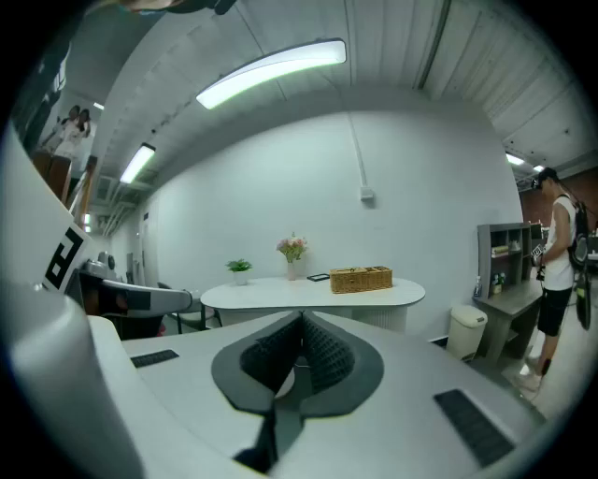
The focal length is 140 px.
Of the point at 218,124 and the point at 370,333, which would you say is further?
the point at 218,124

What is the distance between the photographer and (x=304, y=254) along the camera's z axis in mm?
1129

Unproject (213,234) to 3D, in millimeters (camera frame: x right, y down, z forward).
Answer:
(-968, -67, 1398)

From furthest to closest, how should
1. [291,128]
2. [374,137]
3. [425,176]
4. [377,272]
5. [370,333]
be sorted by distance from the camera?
[291,128]
[374,137]
[425,176]
[377,272]
[370,333]

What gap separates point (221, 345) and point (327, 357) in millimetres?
65

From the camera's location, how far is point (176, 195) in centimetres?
167.3

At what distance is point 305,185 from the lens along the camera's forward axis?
1.14 metres

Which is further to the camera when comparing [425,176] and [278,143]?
[278,143]

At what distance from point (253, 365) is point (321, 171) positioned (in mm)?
1245

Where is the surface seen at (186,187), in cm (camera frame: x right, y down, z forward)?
(-163.3, -74.8, 160.0)

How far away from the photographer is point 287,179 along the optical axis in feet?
3.88

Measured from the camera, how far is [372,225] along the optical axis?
3.285 feet

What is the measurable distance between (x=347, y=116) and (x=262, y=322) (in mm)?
1635

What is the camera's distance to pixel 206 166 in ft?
4.92

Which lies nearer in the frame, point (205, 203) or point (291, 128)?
point (291, 128)

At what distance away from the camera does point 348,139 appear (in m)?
1.05

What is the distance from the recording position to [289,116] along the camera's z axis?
120.7 cm

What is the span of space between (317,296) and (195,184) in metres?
2.00

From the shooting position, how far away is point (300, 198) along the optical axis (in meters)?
1.15

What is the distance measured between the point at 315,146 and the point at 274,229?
83.4 cm

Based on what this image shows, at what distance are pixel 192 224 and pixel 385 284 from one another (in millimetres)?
2041

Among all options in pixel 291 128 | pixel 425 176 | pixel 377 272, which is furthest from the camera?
pixel 291 128

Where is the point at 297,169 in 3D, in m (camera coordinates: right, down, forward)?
(-0.039, -0.620, 1.162)
